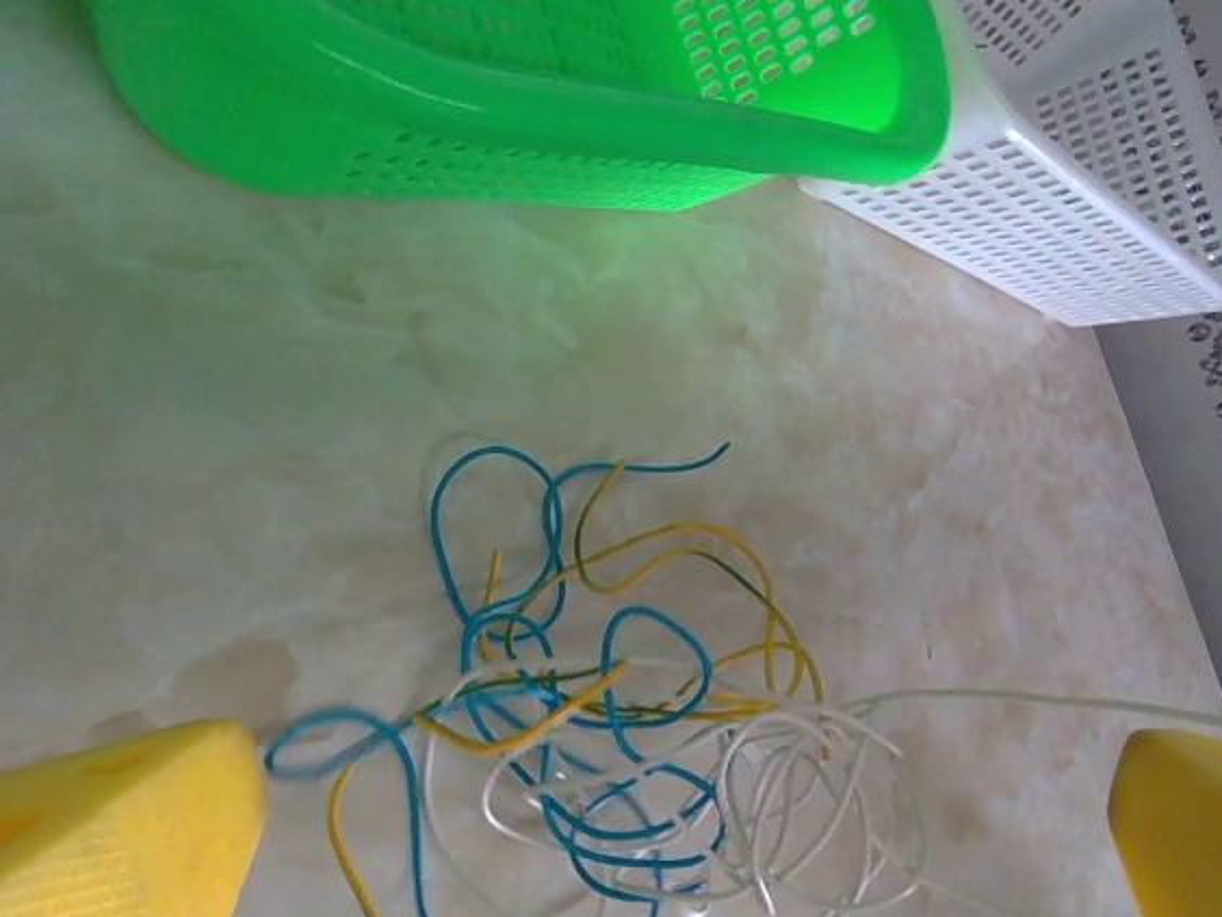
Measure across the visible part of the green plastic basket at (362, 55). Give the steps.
Actual span ~ 23.8 cm
Edges: (111, 70), (945, 70)
Span in pixels = 945 - 111 = 834 px
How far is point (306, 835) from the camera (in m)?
0.18
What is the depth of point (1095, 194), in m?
0.33
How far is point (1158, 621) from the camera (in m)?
0.53
